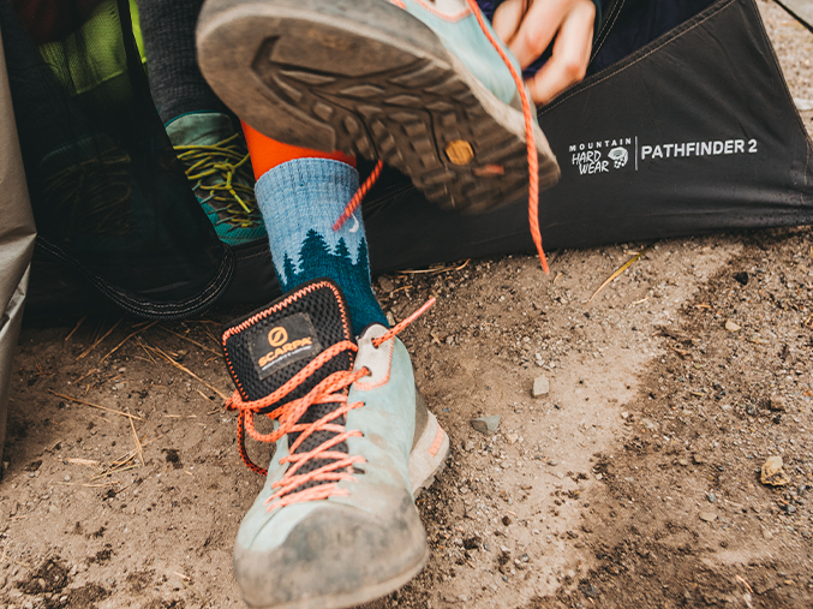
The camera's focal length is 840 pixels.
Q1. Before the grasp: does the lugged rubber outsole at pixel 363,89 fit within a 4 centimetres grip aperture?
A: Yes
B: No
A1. B

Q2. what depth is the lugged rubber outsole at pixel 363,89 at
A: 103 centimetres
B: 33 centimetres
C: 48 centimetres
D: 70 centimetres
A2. C

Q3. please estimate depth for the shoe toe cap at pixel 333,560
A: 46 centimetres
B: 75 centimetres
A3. A

